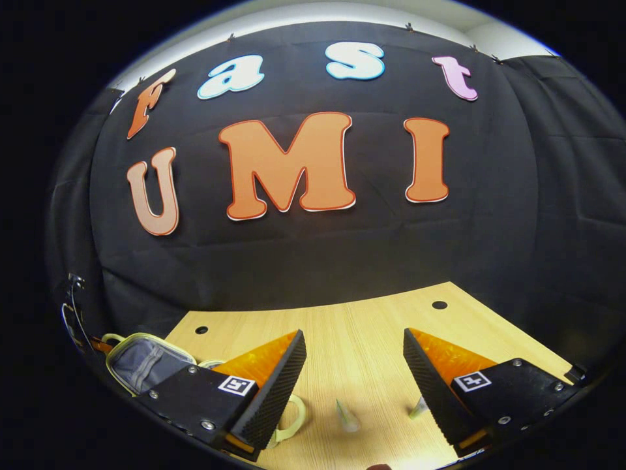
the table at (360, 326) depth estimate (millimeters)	552
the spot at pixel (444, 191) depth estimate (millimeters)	553
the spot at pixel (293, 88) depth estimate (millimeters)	446
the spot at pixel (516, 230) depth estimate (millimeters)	566
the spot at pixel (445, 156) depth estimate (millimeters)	513
